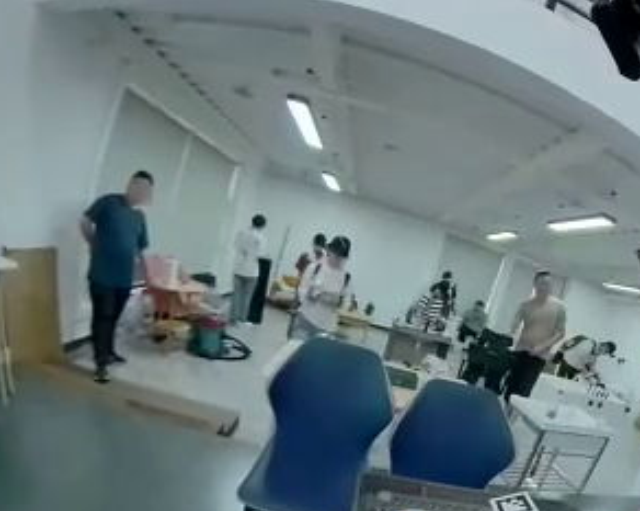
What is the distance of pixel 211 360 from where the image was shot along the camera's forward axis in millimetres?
3678

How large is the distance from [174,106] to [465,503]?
16.424ft

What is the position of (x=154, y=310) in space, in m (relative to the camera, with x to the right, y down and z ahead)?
(-2.041, 0.570, 4.115)

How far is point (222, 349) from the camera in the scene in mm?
3850

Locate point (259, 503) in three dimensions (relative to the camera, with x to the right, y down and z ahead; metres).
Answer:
(-0.223, 0.689, 0.812)

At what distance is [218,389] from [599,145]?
384.2 cm

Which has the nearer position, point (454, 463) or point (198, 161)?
point (454, 463)

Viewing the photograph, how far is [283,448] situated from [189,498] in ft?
2.165

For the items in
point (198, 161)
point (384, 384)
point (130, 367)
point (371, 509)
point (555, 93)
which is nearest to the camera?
point (371, 509)

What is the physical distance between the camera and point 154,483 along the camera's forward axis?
1342 millimetres

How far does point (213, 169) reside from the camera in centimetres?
604.8

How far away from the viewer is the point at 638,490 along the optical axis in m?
1.444

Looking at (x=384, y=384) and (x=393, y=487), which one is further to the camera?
(x=384, y=384)

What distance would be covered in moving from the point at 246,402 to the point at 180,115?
12.219 ft

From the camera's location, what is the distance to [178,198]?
17.242 feet

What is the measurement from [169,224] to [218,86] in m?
2.029

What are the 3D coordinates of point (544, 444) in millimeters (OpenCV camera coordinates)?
(1408, 1167, 1537)

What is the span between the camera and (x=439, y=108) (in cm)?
294.3

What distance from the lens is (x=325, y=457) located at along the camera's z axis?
41.27 inches

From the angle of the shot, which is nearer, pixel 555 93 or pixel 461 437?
pixel 461 437

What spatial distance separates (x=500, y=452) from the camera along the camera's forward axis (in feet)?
2.818

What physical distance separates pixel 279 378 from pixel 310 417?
182mm

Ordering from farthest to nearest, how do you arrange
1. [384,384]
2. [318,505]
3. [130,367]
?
1. [130,367]
2. [384,384]
3. [318,505]
